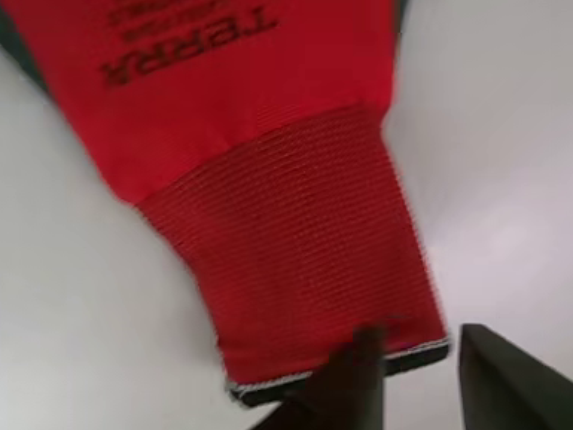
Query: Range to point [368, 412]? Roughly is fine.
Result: approx. 70 mm
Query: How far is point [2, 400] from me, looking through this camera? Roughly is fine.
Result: approx. 203 mm
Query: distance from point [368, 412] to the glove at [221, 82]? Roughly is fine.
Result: approx. 115 mm
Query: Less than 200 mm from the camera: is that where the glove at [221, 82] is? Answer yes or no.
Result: yes
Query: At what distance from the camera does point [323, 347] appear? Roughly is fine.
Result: approx. 185 mm
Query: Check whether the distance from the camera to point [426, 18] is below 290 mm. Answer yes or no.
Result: yes
